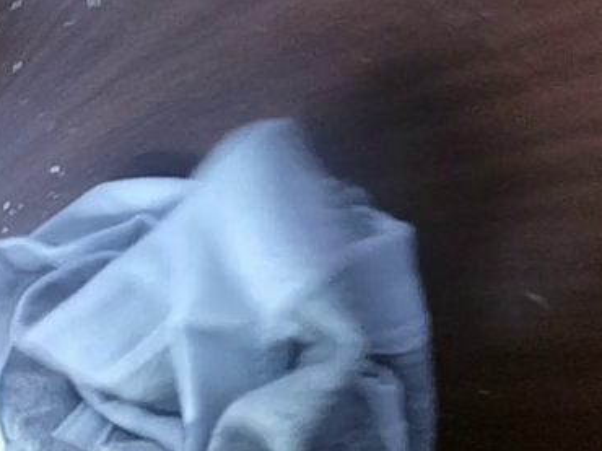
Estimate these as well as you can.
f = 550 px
Q: More than 120 mm between the camera and point <417, 389>?
A: No.
Q: More than 36 mm between the camera and point <217, 352>?
A: Yes.
Q: More than 100 mm between the camera and point <431, 298>?
A: No.
